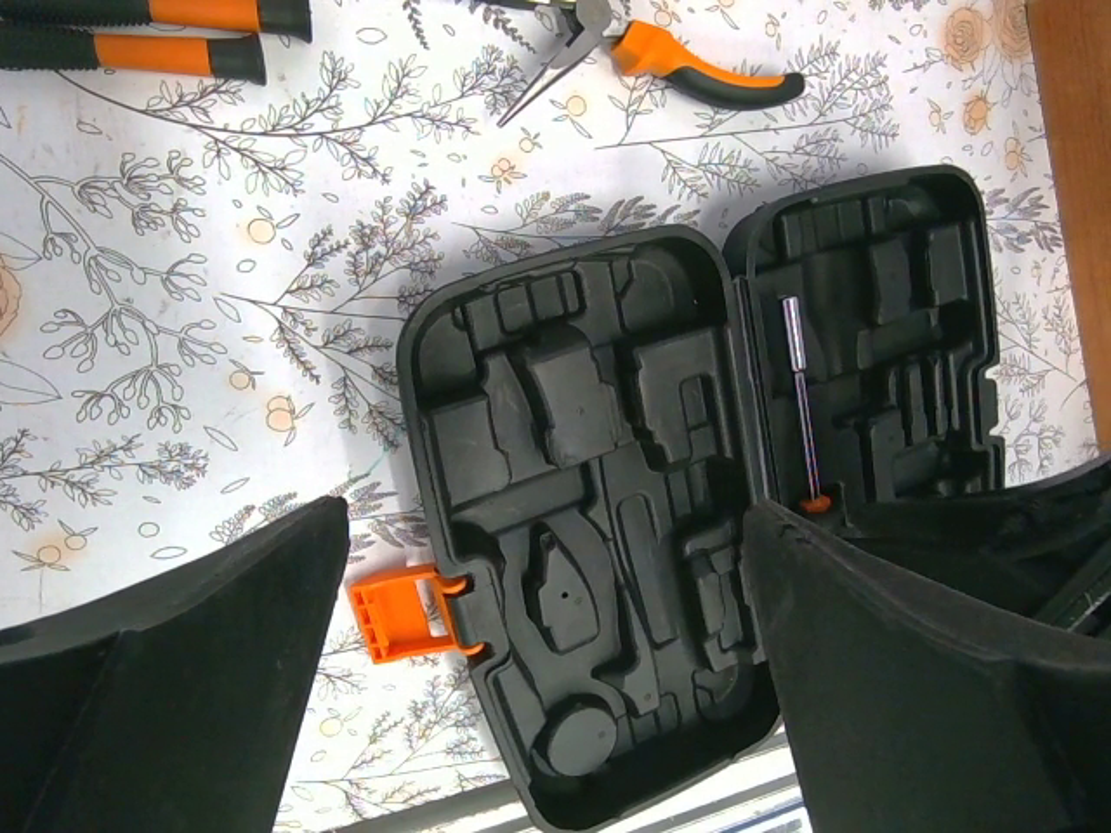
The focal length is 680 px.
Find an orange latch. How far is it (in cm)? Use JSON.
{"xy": [387, 603], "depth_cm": 27.7}
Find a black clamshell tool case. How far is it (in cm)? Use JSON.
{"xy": [599, 394], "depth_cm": 27.2}
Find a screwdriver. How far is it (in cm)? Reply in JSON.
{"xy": [820, 504], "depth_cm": 32.3}
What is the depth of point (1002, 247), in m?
0.381
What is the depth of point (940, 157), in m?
0.353
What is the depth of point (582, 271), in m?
0.278
